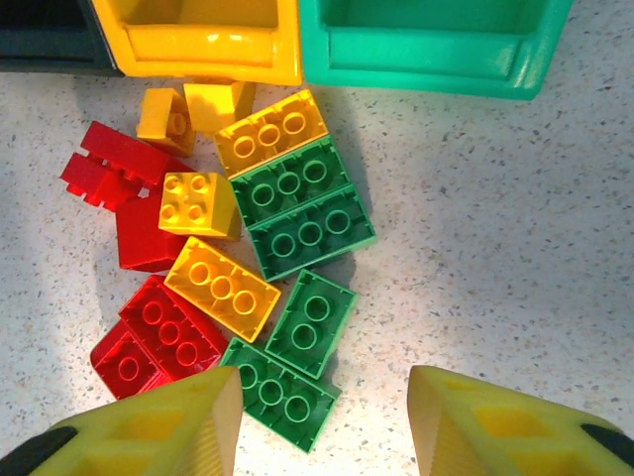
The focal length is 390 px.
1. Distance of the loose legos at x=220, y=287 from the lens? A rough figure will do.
approximately 9 in
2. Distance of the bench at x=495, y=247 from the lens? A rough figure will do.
approximately 8 in
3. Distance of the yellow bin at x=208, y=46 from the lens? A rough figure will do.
approximately 9 in
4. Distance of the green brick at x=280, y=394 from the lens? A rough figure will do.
approximately 8 in
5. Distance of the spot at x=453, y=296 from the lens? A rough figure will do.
approximately 8 in
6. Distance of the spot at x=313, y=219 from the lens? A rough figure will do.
approximately 9 in
